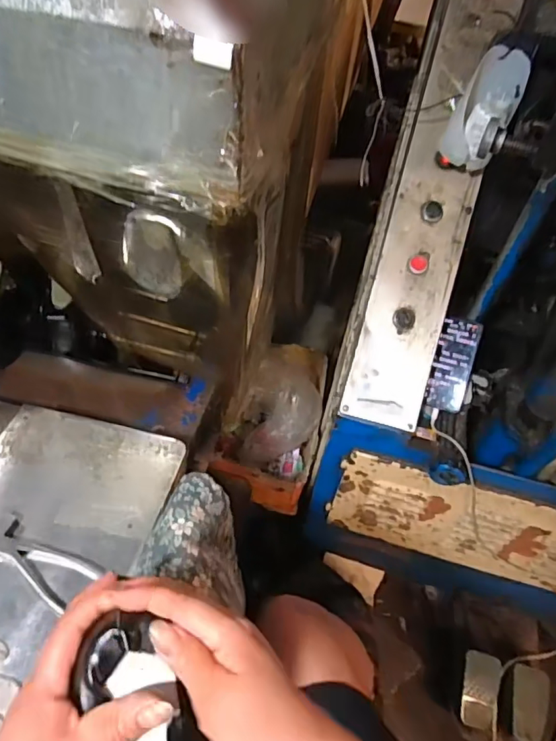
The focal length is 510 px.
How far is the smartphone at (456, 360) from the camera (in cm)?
88.1
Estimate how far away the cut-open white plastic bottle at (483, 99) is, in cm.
76.0
